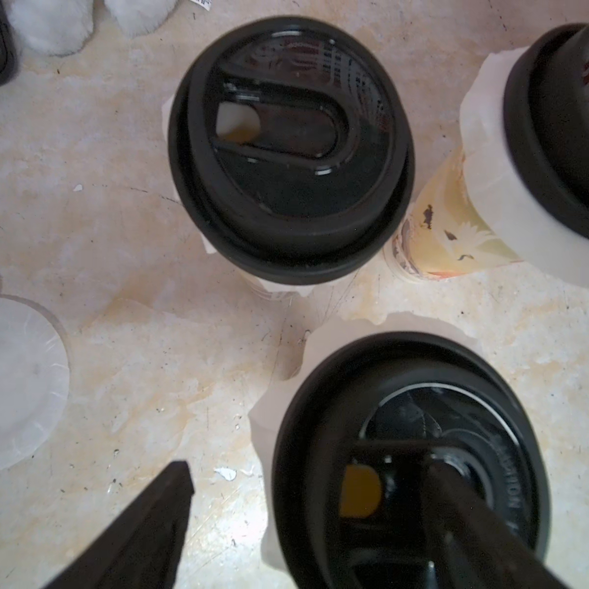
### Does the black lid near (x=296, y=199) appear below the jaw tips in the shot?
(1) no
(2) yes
(1) no

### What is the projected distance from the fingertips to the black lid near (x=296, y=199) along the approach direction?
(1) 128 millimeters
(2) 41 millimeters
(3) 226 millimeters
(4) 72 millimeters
(2) 41 millimeters

